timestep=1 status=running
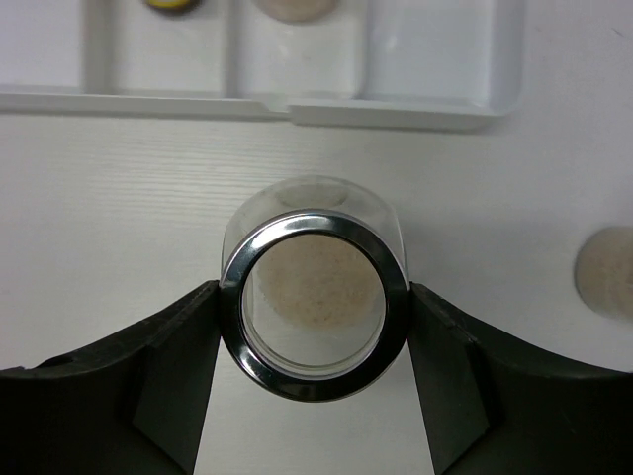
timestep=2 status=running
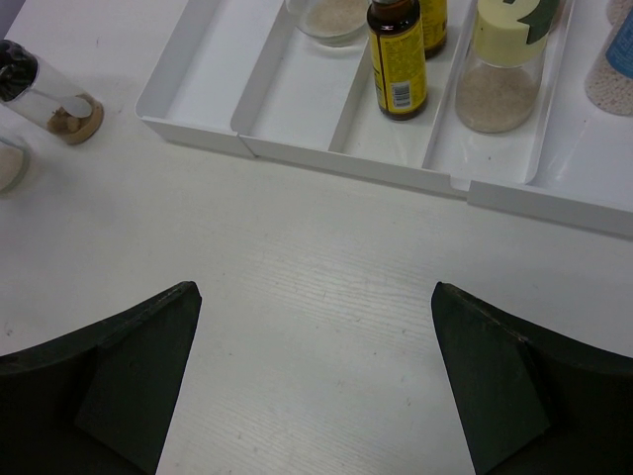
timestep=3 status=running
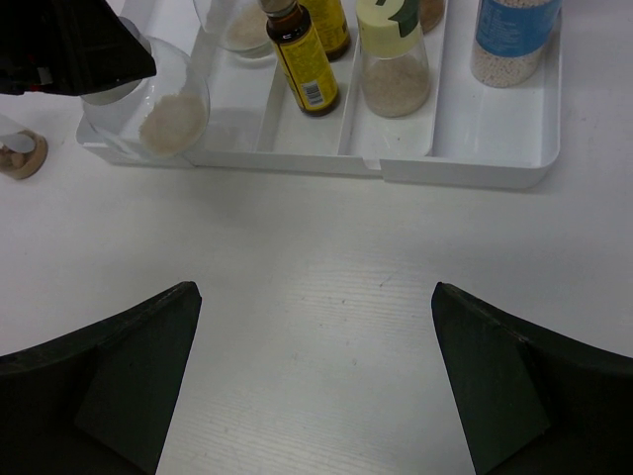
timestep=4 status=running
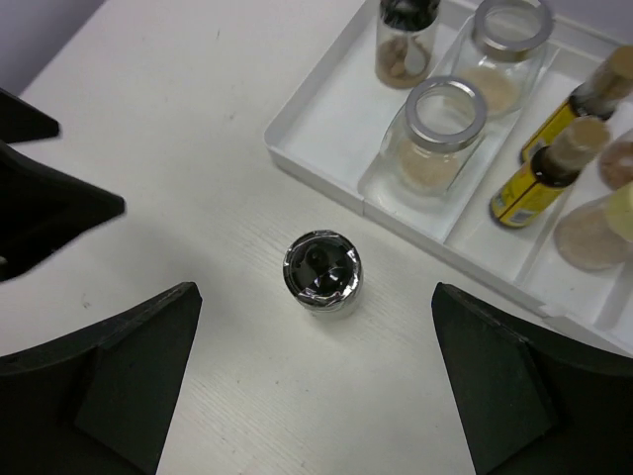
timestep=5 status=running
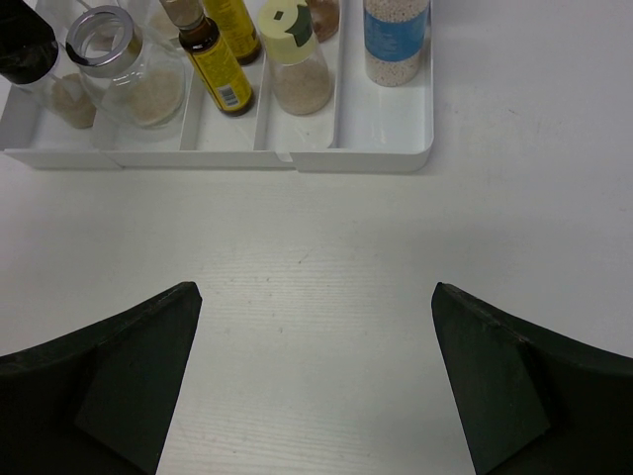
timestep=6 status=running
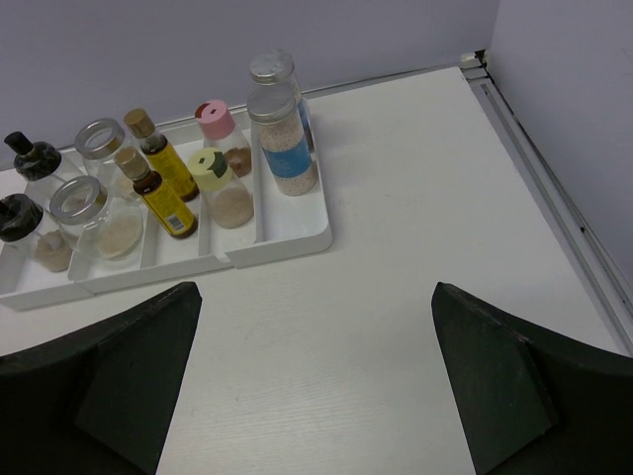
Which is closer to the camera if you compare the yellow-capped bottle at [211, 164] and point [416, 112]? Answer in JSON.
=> {"estimate": "yellow-capped bottle at [211, 164]"}
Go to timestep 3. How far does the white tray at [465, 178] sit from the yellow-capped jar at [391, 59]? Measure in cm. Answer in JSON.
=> {"estimate_cm": 11.5}
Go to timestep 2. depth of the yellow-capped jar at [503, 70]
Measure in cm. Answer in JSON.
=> {"estimate_cm": 26.8}
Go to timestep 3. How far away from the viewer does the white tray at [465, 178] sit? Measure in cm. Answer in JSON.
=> {"estimate_cm": 32.8}
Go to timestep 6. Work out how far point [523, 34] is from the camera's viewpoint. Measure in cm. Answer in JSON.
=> {"estimate_cm": 57.0}
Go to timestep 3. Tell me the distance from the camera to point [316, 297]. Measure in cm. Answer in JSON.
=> {"estimate_cm": 34.7}
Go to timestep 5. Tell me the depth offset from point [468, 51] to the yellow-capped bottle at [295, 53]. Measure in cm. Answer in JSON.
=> {"estimate_cm": -7.9}
